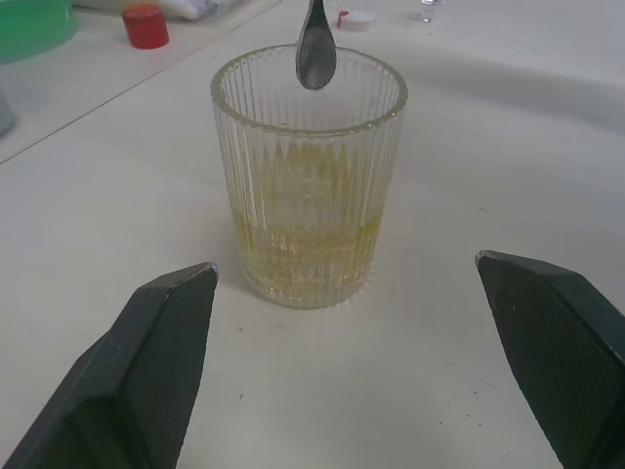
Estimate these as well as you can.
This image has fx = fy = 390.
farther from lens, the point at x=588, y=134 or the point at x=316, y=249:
The point at x=588, y=134
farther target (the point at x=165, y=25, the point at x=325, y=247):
The point at x=165, y=25
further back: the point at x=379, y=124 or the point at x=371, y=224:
The point at x=371, y=224
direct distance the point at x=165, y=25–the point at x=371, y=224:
330 mm
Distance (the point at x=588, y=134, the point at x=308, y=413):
275 mm
